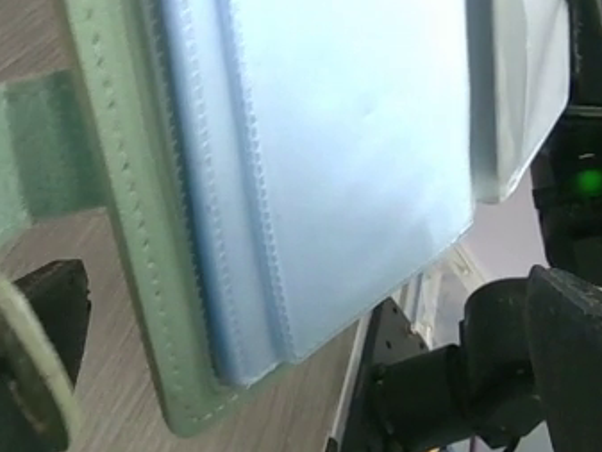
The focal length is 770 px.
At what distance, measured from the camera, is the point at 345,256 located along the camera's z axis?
132mm

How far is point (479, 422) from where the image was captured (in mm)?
482

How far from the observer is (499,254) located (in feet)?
2.68

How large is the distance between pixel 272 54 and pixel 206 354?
4.7cm

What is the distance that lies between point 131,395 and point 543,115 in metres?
0.25

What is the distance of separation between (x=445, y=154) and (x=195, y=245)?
5.7 centimetres

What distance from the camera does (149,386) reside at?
14.87 inches

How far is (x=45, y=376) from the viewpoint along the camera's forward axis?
0.12 meters

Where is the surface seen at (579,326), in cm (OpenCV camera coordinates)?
(4.2, 1.5, 11.7)

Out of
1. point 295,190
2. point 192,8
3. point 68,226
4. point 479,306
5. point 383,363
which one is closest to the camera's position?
point 192,8

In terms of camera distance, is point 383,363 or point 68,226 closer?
point 68,226

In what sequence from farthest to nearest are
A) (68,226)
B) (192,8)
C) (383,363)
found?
(383,363)
(68,226)
(192,8)

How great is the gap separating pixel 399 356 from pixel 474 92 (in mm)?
446

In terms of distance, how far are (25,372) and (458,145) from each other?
0.09 metres

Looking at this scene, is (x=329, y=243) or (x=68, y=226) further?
(x=68, y=226)

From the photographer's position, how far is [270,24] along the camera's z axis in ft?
0.34

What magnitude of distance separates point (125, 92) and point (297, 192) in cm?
3.3

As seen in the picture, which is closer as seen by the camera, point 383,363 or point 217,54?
point 217,54

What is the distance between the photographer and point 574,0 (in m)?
0.19

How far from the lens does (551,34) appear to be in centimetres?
17.7

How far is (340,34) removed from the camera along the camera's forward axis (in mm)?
115

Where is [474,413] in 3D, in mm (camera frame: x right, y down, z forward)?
(108, 116, 483)

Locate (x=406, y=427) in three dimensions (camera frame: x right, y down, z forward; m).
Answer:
(0.070, 0.132, 0.513)
